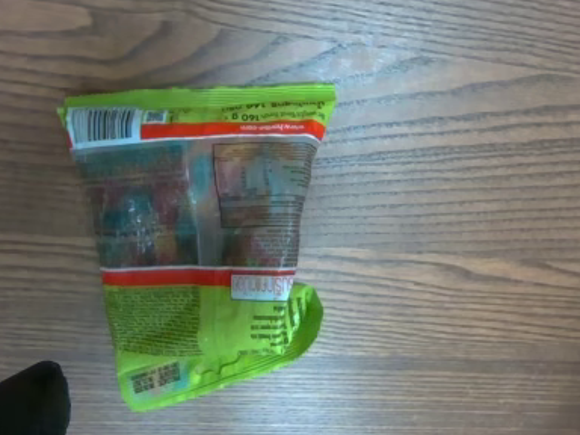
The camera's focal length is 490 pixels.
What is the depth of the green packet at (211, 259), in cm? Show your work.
Physical span ≈ 15.8 cm
Endpoints: (195, 89), (224, 385)
Span in pixels = sqrt((224 - 195)^2 + (385 - 89)^2) = 297 px
Depth = focal length * physical span / span in pixels = 490 * 15.8 / 297 = 26.1 cm
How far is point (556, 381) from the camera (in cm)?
35.4
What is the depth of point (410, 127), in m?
0.29
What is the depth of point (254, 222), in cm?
24.1
